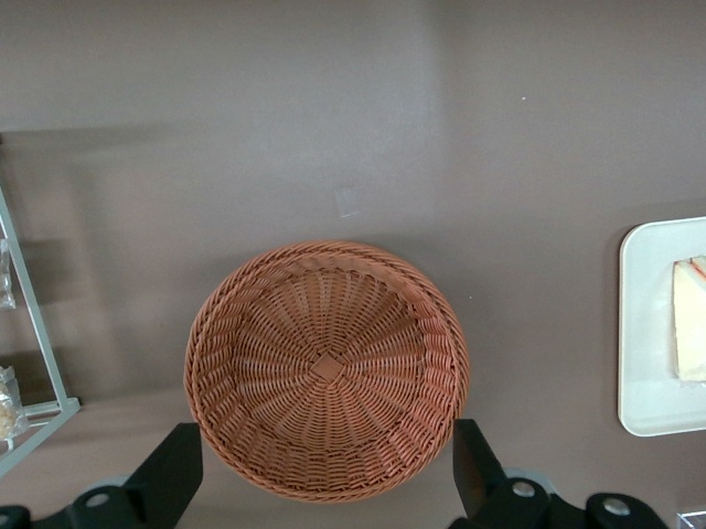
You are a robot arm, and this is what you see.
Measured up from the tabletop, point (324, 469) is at 34 mm.
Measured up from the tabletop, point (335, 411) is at 15 mm.
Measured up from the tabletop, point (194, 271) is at 0 mm.
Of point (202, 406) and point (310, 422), point (310, 422) is lower.
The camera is 473 mm above the tabletop.
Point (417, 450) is 50 mm above the tabletop.
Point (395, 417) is 18 mm above the tabletop.
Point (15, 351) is 0 mm above the tabletop.
